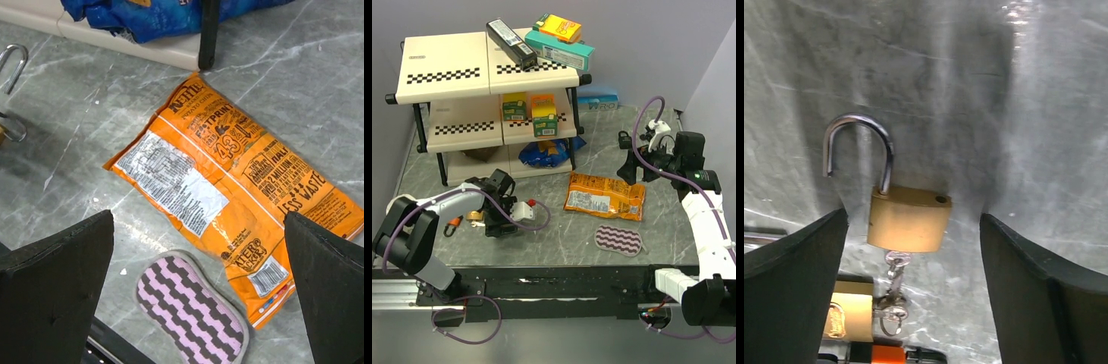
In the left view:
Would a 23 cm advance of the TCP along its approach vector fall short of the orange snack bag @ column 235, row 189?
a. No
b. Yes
a. No
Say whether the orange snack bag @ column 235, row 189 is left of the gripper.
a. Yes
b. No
b. No
